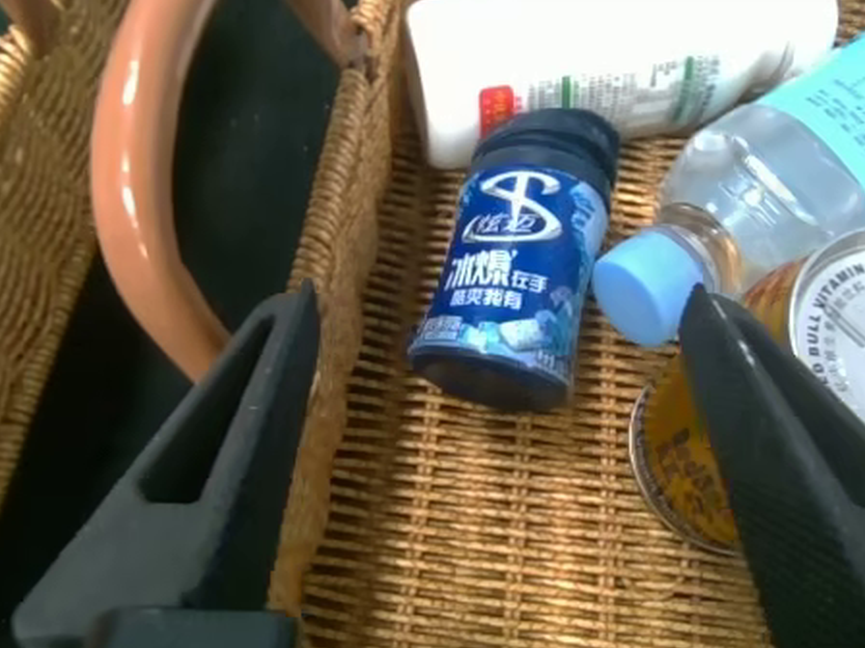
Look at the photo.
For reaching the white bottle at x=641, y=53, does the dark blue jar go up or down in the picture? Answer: Up.
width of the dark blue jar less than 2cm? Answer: No.
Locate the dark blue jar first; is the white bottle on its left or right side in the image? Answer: Right.
